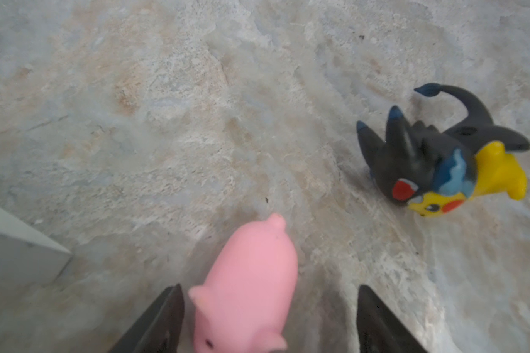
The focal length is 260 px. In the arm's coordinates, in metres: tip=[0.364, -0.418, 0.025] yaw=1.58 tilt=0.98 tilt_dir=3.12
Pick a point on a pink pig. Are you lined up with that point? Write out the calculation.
Pink pig: at (248, 294)
Spot straight below the gripper: (268, 295)
Error right in the image ≈ -0.007 m
Error up in the image ≈ 0.001 m
Image right, in the arm's axes = (cos(yaw), sin(yaw)) = (cos(1.58), sin(1.58)) = (-0.009, 1.000)
Image up, in the arm's axes = (-sin(yaw), cos(yaw)) = (-1.000, -0.009)
Move = error right × image right + error up × image up = -0.007 × (-0.009, 1.000) + 0.001 × (-1.000, -0.009) = (-0.001, -0.007) m
Target = tip + move = (0.364, -0.418) + (-0.001, -0.007) = (0.363, -0.425) m
Length of the move = √((-0.001)² + (-0.007)²) = 0.007 m
Lined up (within 0.02 m)? 0.007 < 0.02, so yes
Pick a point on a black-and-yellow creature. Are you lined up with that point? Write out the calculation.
Black-and-yellow creature: at (444, 161)
Spot straight below the gripper: (268, 295)
Error right in the image ≈ 0.061 m
Error up in the image ≈ 0.039 m
Image right, in the arm's axes = (cos(yaw), sin(yaw)) = (cos(1.58), sin(1.58)) = (-0.009, 1.000)
Image up, in the arm's axes = (-sin(yaw), cos(yaw)) = (-1.000, -0.009)
Move = error right × image right + error up × image up = 0.061 × (-0.009, 1.000) + 0.039 × (-1.000, -0.009) = (-0.040, 0.061) m
Target = tip + move = (0.364, -0.418) + (-0.040, 0.061) = (0.324, -0.357) m
Length of the move = √((-0.040)² + 0.061²) = 0.073 m
Lined up (within 0.02 m)? 0.073 ≥ 0.02, so no
